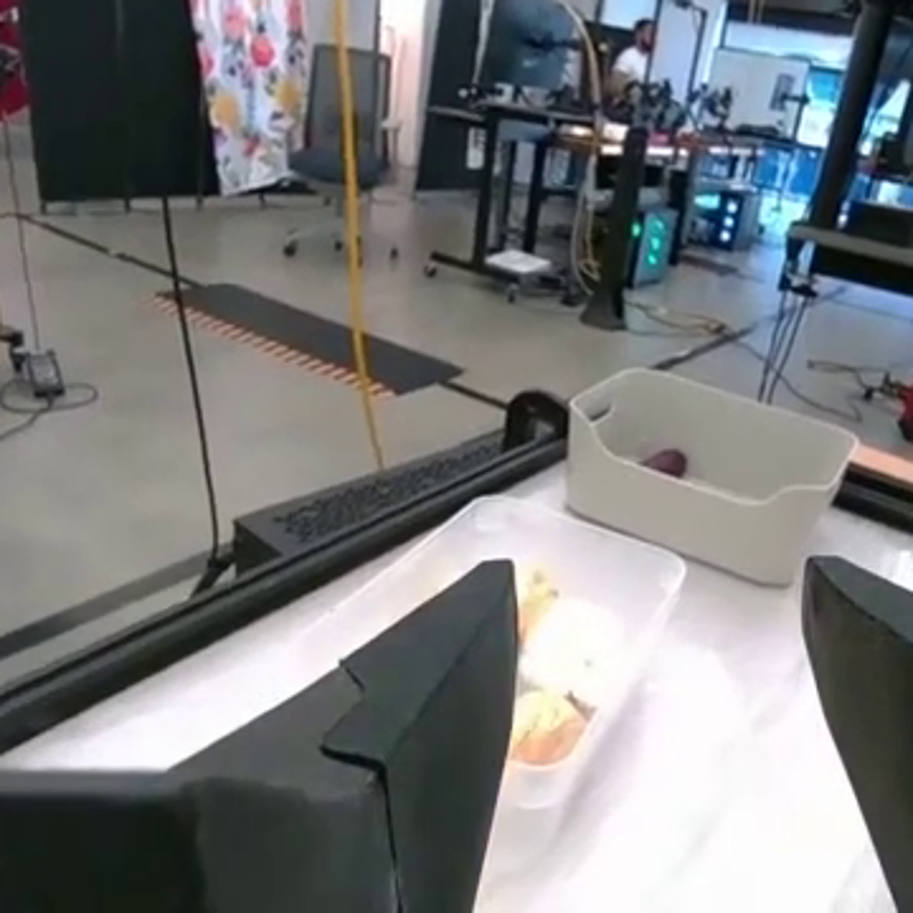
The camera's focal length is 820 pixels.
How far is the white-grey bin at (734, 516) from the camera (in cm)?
56.0
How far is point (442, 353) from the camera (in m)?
3.42
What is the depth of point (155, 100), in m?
4.67
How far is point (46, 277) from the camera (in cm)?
366.5
